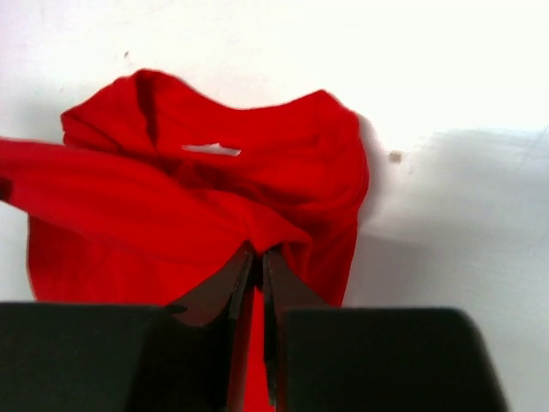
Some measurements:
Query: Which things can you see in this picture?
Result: A red garment with a small white label, a pale surface with a small brownish spot, and dark gripper jaws.
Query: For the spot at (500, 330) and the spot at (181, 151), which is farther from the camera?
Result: the spot at (181, 151)
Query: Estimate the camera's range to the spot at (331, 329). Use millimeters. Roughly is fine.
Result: 32 millimetres
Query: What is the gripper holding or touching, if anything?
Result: A bit of red fabric
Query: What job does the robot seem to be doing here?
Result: It seems to be handling or folding a garment on a flat surface.
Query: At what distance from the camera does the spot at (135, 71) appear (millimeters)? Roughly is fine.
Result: 228 millimetres
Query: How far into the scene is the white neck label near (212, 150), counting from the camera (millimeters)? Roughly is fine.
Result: 220 millimetres
